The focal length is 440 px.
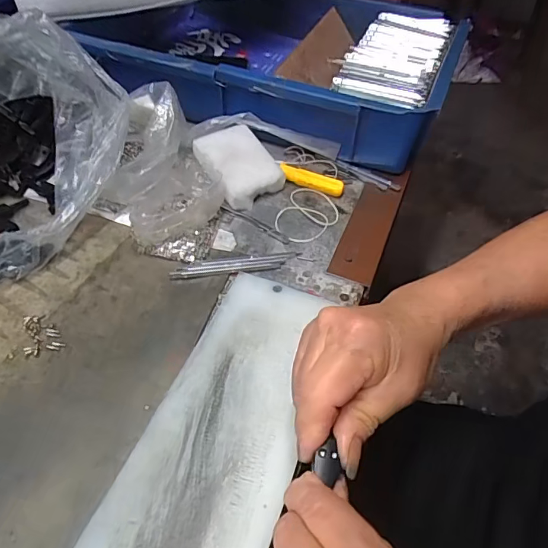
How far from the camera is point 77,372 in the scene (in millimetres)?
305

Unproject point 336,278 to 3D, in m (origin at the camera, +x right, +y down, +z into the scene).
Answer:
(0.052, 0.004, 0.367)

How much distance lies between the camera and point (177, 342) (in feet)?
1.069

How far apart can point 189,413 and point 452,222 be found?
1.221m

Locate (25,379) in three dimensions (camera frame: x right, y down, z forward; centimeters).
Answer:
(-16.7, 7.1, 29.9)

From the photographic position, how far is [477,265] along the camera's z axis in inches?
11.16

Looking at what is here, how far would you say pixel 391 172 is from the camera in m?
0.460

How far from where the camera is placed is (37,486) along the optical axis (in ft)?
0.837

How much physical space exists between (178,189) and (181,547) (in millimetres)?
292

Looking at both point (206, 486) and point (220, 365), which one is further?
point (220, 365)

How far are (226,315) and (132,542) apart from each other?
15.4 centimetres

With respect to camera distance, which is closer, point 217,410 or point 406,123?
point 217,410

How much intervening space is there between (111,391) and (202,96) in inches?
12.27

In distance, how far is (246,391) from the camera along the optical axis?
0.292m

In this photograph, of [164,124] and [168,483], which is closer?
[168,483]

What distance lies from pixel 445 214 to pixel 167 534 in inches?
50.68

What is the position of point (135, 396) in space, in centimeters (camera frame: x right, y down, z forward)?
(-9.2, 8.2, 29.6)

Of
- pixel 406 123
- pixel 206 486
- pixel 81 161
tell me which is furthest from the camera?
pixel 406 123

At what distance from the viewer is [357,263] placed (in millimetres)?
378

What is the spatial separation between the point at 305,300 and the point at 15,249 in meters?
0.230

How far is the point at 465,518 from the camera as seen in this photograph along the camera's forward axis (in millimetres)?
272

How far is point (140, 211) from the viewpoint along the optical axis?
0.391 meters

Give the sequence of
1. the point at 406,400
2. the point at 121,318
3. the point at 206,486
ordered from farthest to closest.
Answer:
1. the point at 121,318
2. the point at 206,486
3. the point at 406,400
